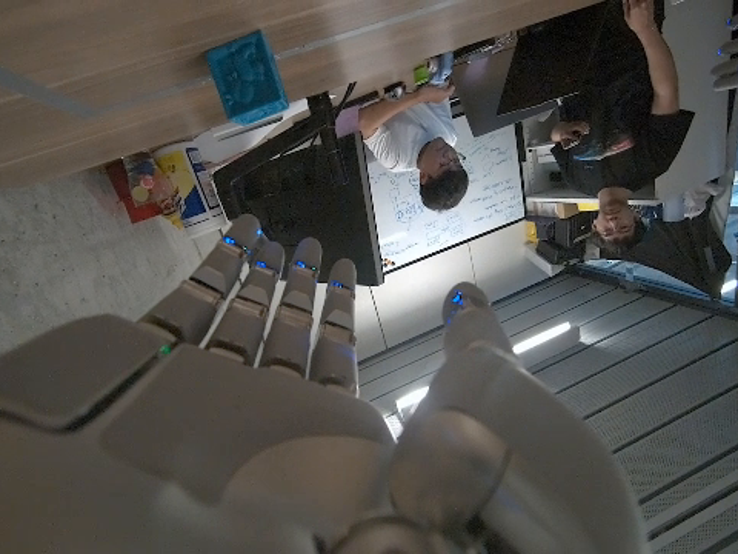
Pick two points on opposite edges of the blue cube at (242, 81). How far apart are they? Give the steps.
True span ≈ 5.7 cm
Edge pixels: (218, 91), (277, 69)
Span in the image = √((277 − 218)² + (91 − 69)²) = 63 px
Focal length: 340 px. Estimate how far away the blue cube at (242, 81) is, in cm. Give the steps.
Distance from the camera = focal length × true span ÷ span in the image = 340 × 5.7 ÷ 63 = 30.8 cm
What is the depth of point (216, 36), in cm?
28.0
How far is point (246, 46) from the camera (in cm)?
30.1
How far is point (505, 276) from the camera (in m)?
2.887
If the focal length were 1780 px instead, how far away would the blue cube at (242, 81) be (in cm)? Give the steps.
Distance from the camera = focal length × true span ÷ span in the image = 1780 × 5.7 ÷ 63 = 161.0 cm
